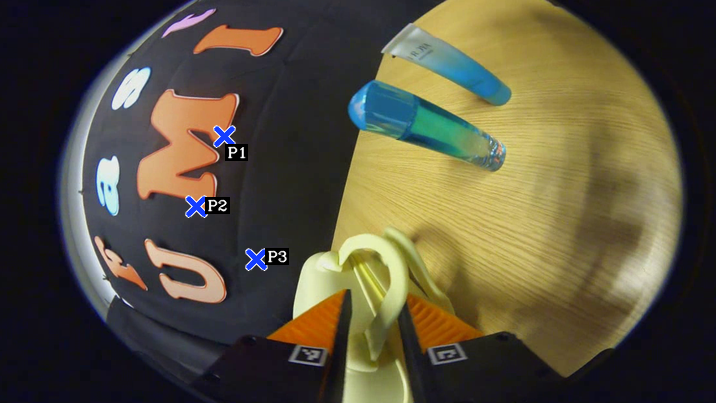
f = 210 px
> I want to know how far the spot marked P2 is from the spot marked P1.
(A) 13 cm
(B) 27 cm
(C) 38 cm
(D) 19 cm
(B)
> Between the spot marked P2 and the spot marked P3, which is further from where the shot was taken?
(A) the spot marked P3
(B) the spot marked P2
(A)
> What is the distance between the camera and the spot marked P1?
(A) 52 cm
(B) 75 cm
(A)
